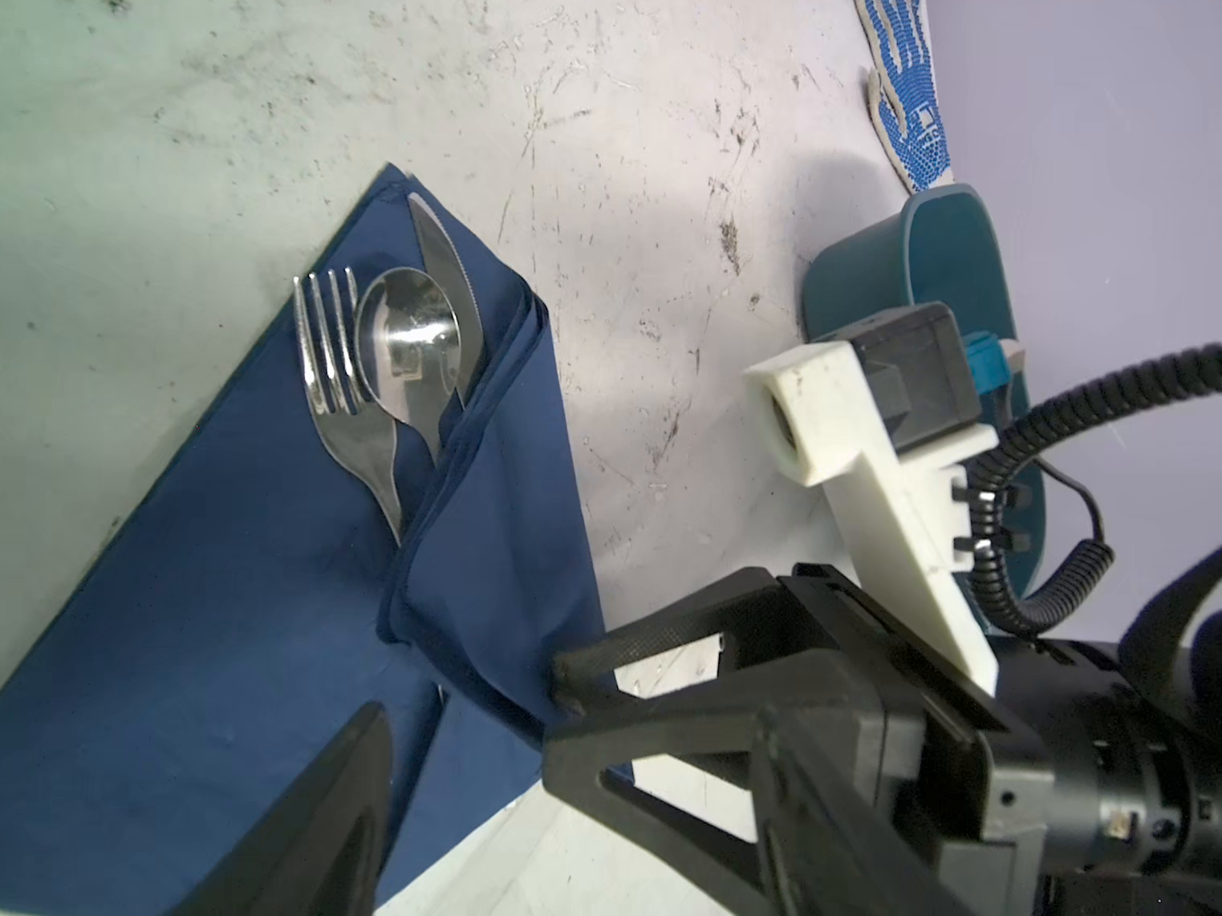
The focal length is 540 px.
If you convert top-origin pixel y to y-up coordinates using y' = height - y, which has the smaller y', the knife seen at <444, 265> or the fork seen at <359, 432>? the fork
If the spoon seen at <407, 322> were pushed to the left in the image, would it end up nearer the photo's centre? no
